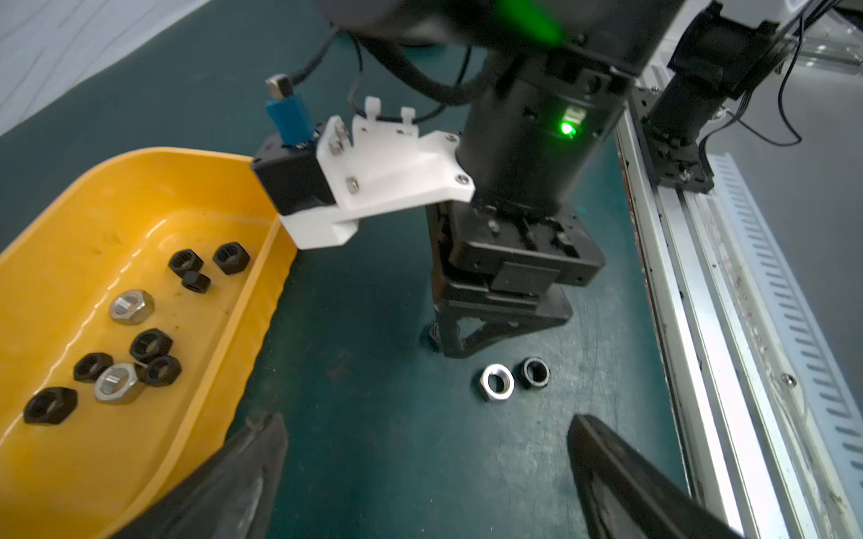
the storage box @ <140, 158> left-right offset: left by 24 cm
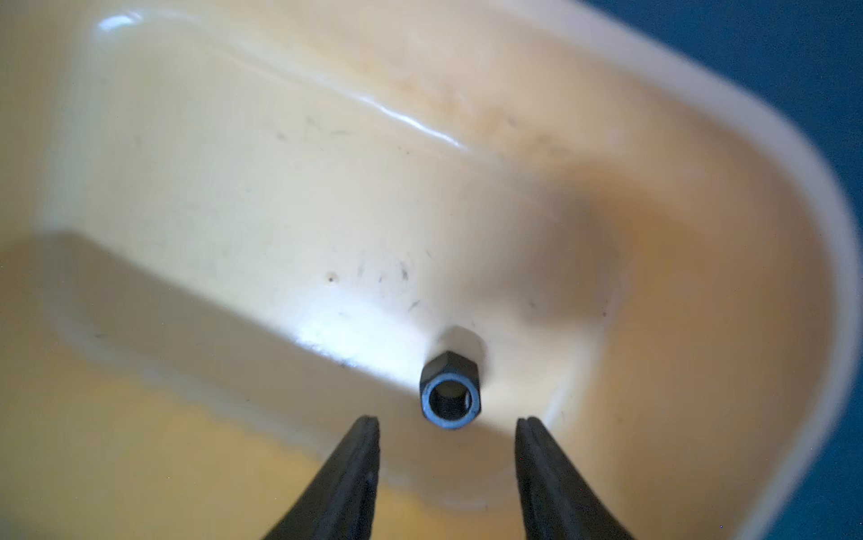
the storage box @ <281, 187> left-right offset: left by 7 cm
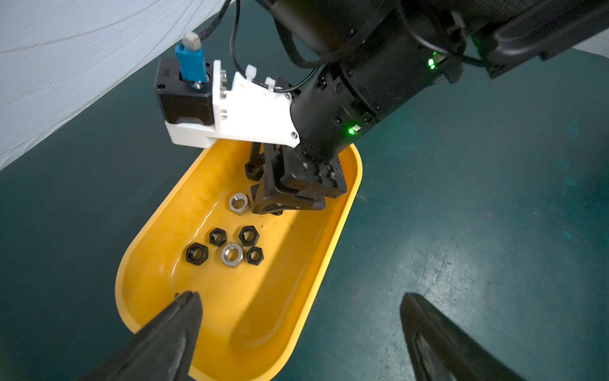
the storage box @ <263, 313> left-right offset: left by 4 cm
